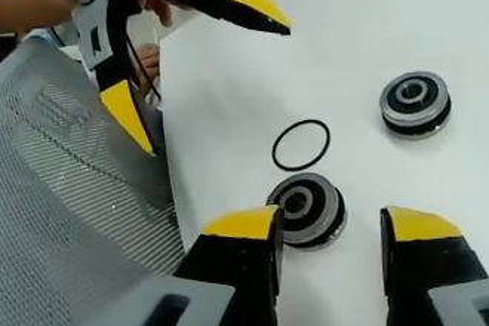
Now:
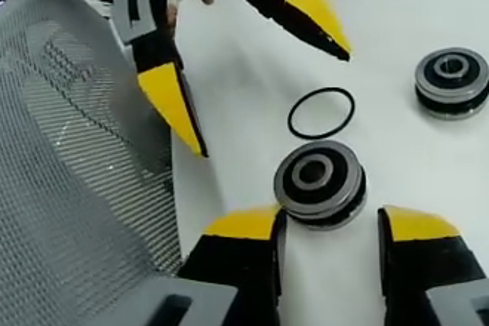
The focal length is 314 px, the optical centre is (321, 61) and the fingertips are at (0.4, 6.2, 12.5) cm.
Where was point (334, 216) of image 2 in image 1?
[317, 239]
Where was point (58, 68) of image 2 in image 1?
[55, 119]
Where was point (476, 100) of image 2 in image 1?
[439, 118]
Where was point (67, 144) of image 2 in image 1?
[67, 189]
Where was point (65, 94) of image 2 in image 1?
[61, 146]
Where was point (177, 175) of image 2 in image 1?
[177, 208]
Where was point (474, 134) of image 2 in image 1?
[440, 149]
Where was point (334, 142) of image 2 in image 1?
[313, 174]
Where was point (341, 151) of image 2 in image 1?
[319, 182]
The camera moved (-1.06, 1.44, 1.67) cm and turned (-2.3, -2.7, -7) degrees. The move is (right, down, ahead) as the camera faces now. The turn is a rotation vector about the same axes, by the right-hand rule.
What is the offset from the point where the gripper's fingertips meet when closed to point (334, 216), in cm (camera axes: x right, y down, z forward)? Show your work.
Match in image 1: (317, 239)
Lens distortion: too large to triangulate
Estimated depth ~ 12.1 cm
Right of the camera ~ 0.5 cm
Down from the camera ~ 6.5 cm
Offset = (right, down, depth) - fingertips = (0.5, 6.5, 12.1) - (0.4, 6.2, 12.5) = (0.1, 0.3, -0.4) cm
Between the fingers? yes
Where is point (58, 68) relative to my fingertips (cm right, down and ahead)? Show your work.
Match in image 1: (55, 119)
Lens distortion: too large to triangulate
Estimated depth ~ 19.1 cm
Right of the camera ~ -21.6 cm
Down from the camera ~ 0.6 cm
Offset = (right, down, depth) - fingertips = (-21.6, 0.6, 19.1) - (0.4, 6.2, 12.5) = (-22.0, -5.6, 6.6) cm
Between the fingers? no
